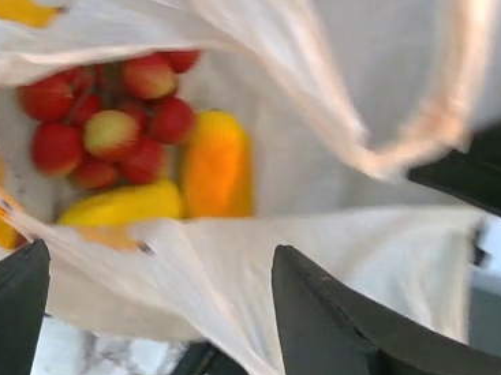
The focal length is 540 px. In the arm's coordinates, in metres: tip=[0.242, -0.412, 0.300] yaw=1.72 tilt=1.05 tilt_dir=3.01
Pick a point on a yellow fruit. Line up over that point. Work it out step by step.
Yellow fruit: at (216, 167)
Spot straight below the gripper: (84, 255)
Offset right in the image ≈ 0.140 m
Offset up in the image ≈ 0.065 m
Image right, in the arm's axes = (cos(yaw), sin(yaw)) = (cos(1.72), sin(1.72)) = (-0.149, 0.989)
Image up, in the arm's axes = (-sin(yaw), cos(yaw)) = (-0.989, -0.149)
Move = offset right · image right + offset up · image up = 0.140 · (-0.149, 0.989) + 0.065 · (-0.989, -0.149) = (-0.085, 0.129) m
New position = tip + move = (0.242, -0.412) + (-0.085, 0.129) = (0.157, -0.283) m
Distance to move = √((-0.085)² + 0.129²) = 0.154 m
Lined up already (within 0.02 m)? 0.154 ≥ 0.02, so no
